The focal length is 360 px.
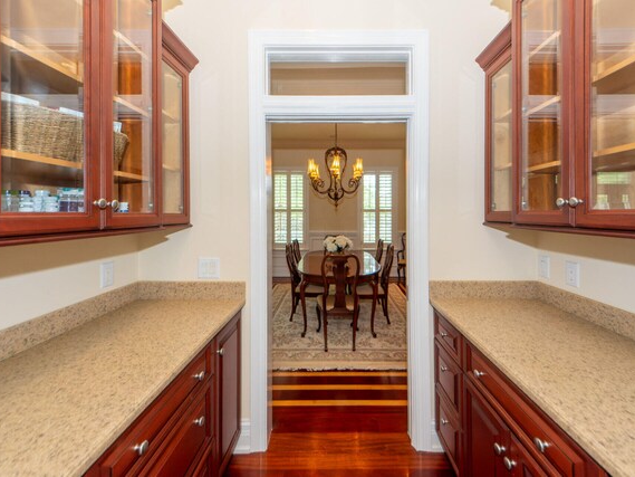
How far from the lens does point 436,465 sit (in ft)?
6.77

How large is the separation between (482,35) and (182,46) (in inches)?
67.7

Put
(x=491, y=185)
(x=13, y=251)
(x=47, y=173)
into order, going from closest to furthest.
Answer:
(x=47, y=173) → (x=13, y=251) → (x=491, y=185)

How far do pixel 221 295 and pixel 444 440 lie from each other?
1.50 meters

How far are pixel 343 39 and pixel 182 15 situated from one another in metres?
0.97

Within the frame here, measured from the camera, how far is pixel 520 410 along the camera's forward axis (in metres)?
1.16

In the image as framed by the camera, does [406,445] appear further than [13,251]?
Yes

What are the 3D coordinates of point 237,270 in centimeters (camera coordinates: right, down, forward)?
(-49, 20, 216)

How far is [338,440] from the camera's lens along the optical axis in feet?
7.43

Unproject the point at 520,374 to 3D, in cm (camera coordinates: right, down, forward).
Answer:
(63, 42, 113)

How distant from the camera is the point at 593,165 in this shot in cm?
121

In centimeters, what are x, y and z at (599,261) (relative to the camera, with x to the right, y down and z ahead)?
(130, 11, 168)

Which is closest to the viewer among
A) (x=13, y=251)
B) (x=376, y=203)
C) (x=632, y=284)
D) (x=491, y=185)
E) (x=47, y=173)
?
(x=47, y=173)

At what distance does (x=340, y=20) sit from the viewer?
83.2 inches

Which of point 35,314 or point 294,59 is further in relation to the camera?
point 294,59

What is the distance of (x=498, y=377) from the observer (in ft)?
4.35

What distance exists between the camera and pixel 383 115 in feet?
7.00

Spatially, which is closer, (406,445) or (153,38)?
(153,38)

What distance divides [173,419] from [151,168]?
1056 mm

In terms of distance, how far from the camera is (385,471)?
2.00m

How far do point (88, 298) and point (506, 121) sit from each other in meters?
2.26

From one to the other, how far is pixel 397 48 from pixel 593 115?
1.25 m

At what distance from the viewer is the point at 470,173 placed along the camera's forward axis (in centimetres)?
216
